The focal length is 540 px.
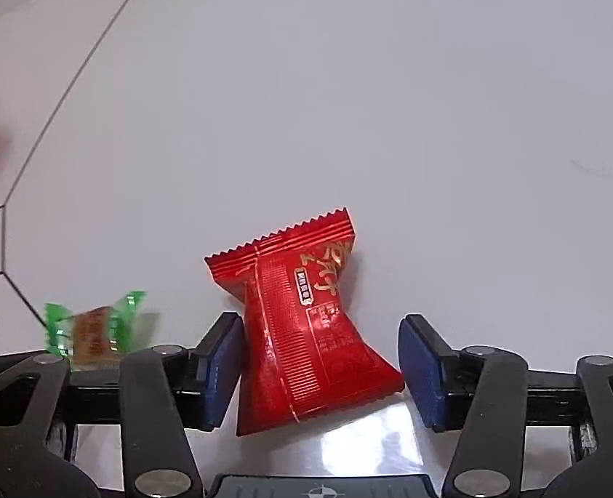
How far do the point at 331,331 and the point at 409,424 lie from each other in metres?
0.052

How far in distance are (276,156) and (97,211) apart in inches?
3.46

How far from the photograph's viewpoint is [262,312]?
0.465ft

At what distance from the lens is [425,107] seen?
0.770 ft

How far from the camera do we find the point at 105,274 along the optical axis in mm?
221

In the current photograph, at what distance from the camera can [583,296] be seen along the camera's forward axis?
173 millimetres

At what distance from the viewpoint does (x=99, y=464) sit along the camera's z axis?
0.579 feet

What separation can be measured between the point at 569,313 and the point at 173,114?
0.678 ft

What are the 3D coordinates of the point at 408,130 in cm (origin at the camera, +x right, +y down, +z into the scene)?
(4.4, -5.1, 22.9)

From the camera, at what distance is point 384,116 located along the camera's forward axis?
9.30 inches

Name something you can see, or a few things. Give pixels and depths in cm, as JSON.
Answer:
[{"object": "pale glossy table", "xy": [395, 101], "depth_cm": 24.0}, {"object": "red snack packet", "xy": [304, 322], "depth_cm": 13.9}]

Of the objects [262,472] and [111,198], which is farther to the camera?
[111,198]

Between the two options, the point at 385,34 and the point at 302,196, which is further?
the point at 385,34

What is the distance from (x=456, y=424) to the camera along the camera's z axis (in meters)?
0.099

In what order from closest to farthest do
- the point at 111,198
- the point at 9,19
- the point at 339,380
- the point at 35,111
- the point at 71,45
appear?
1. the point at 339,380
2. the point at 111,198
3. the point at 35,111
4. the point at 71,45
5. the point at 9,19

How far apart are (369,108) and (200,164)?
8.1cm

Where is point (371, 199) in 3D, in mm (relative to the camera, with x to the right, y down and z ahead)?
(26, -19, 214)

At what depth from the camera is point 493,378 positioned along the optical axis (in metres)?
0.088
